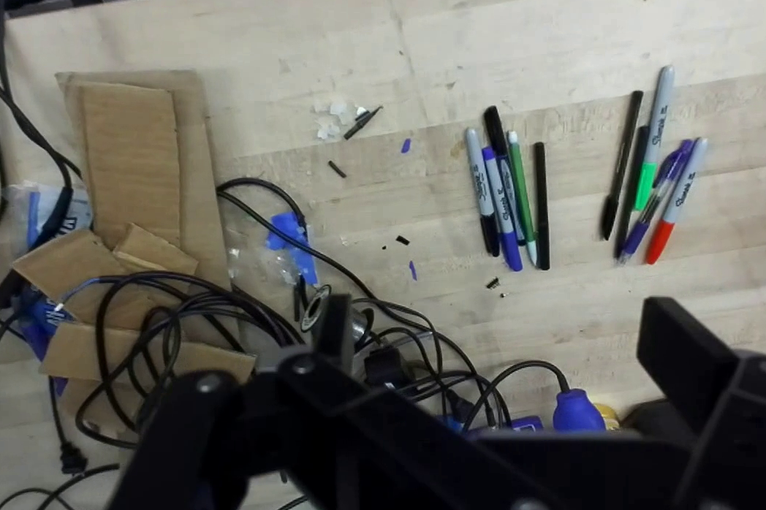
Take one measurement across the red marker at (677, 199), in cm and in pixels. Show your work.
Physical size ≈ 13.2 cm
Edge pixels: (648, 263), (705, 138)
Size in pixels = √((705 - 648)² + (263 - 138)²) = 137 px
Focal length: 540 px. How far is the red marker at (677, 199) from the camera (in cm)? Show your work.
Distance from the camera = focal length · physical size / size in pixels = 540 · 13.2 / 137 = 52.0 cm
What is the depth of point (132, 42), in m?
0.43
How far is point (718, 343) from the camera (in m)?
0.13
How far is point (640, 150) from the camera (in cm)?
50.2
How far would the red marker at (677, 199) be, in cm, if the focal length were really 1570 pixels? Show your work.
Distance from the camera = focal length · physical size / size in pixels = 1570 · 13.2 / 137 = 151.3 cm
